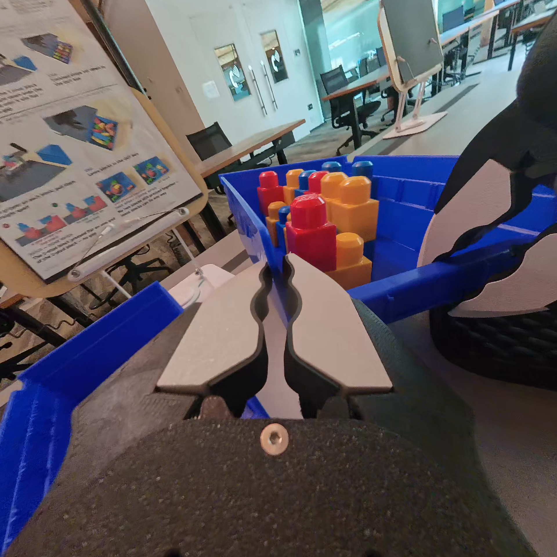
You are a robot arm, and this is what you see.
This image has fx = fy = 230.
Work out how far pixel (90,308) is from the camera's viewpoint. Tell me briefly.
=> About 94.5in.
What's the z-distance of pixel (328,24) from the camera? Answer in a sentence.
=> Its depth is about 188.1in.
Depth reading at pixel (16,268)? Answer in a sentence.
=> That's 13.3in.
